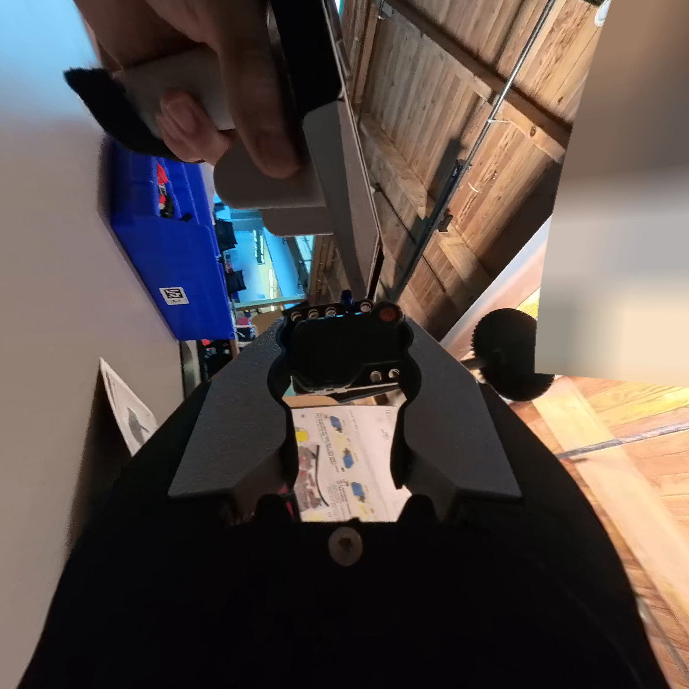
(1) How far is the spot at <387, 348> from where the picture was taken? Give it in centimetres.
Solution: approximately 11.7 cm
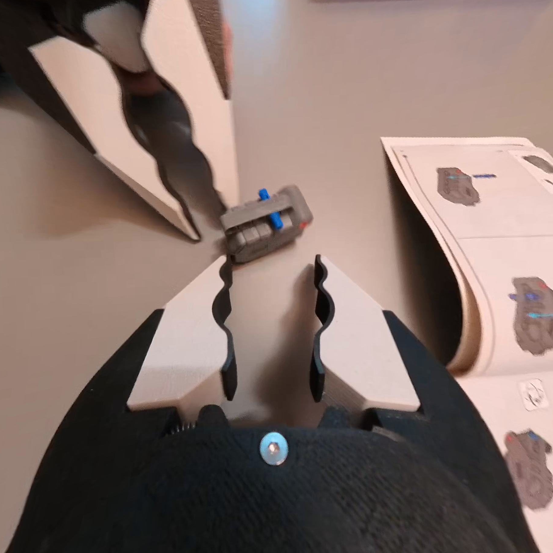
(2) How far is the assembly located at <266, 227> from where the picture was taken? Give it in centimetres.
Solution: approximately 13.4 cm
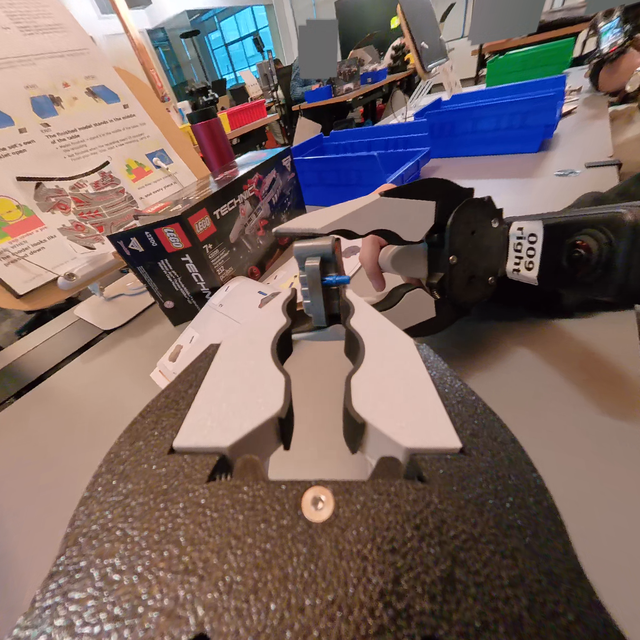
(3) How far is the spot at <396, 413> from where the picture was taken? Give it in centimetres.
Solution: approximately 7.2 cm
